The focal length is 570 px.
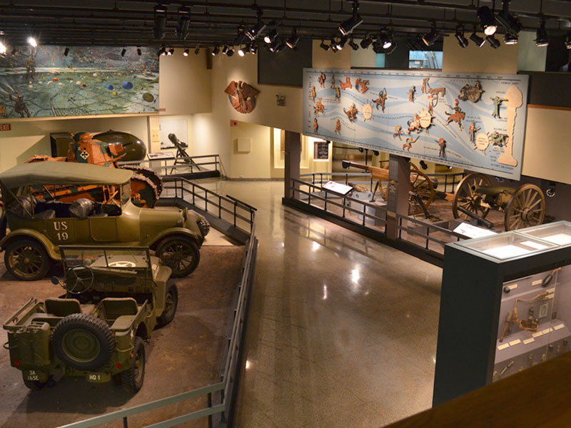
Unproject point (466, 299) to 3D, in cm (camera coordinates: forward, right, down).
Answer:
(612, 194, 92)

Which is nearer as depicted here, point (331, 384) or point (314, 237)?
point (331, 384)

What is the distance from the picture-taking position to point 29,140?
21422 mm

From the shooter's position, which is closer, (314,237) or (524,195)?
(524,195)

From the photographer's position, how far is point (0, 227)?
11898 mm

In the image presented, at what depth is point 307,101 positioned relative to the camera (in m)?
17.1

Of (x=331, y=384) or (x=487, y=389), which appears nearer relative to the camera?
(x=487, y=389)

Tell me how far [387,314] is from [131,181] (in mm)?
8895

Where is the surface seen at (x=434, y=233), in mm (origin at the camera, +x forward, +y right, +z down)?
(15141, 3954, 522)

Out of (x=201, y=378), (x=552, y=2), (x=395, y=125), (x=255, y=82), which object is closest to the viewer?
(x=201, y=378)

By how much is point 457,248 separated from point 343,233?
945cm

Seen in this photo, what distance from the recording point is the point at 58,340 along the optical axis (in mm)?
7000

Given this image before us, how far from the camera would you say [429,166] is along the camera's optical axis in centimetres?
2231

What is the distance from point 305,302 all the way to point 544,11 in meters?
6.59

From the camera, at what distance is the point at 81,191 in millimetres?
14375

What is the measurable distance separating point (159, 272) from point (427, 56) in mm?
17787

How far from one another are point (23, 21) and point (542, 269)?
10.4m

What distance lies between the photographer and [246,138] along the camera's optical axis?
74.0 feet

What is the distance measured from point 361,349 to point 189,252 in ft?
14.2

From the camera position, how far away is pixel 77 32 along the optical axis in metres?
14.3

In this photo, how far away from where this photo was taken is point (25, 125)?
69.6 ft

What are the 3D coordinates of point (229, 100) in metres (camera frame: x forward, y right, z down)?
(22.27, -2.19, -4.45)

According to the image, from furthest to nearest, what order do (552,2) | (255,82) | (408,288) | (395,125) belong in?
(255,82)
(395,125)
(408,288)
(552,2)
